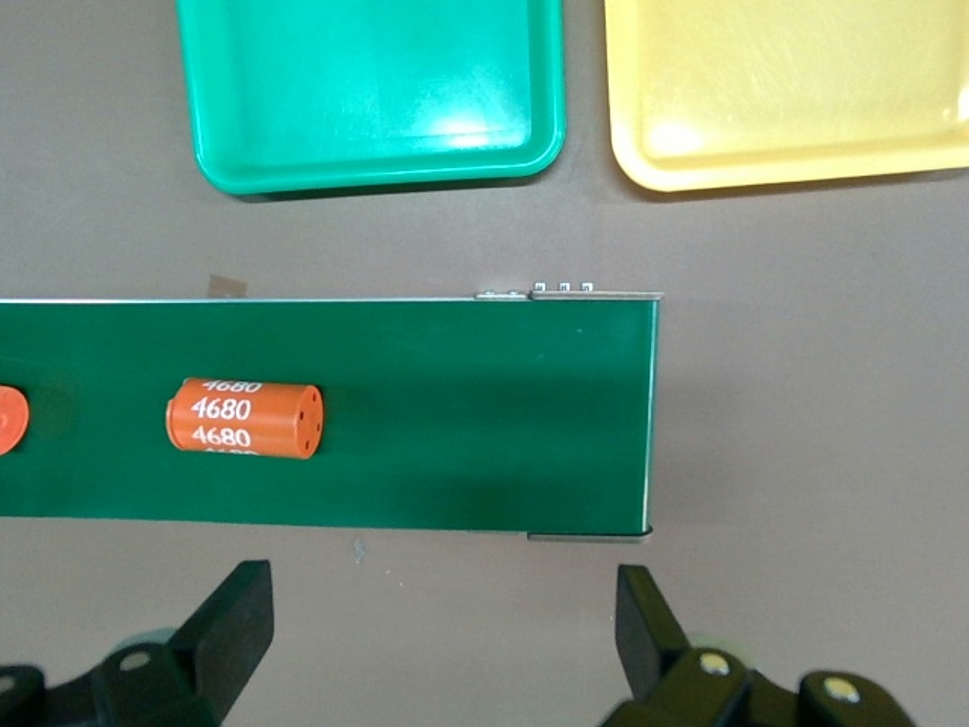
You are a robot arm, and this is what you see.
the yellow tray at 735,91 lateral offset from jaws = Right: 7in.
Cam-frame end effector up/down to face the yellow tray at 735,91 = Up.
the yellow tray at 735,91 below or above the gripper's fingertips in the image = Above.
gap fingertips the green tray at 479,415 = 8in.
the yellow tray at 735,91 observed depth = 15in.
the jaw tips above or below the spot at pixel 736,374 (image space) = Below.
